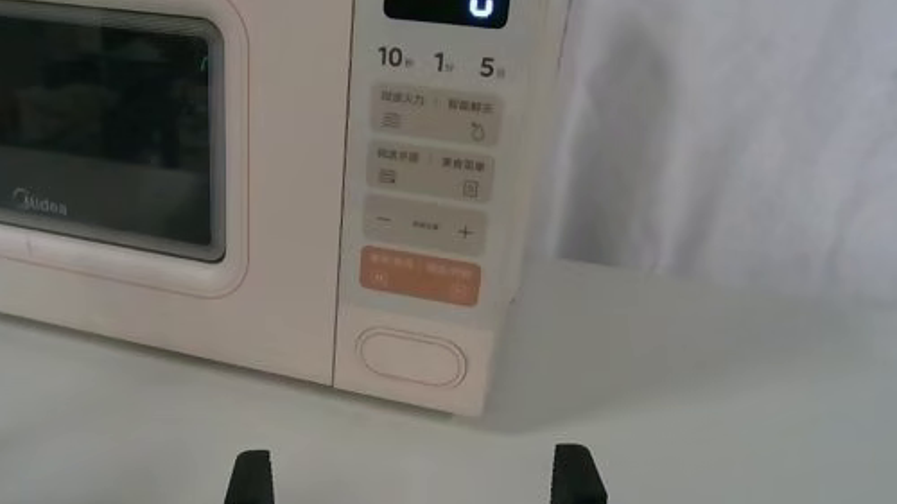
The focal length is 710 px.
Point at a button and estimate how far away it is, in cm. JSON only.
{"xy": [409, 356], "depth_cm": 36.0}
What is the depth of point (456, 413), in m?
0.382
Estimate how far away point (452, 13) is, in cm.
29.7
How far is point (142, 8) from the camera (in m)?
0.332
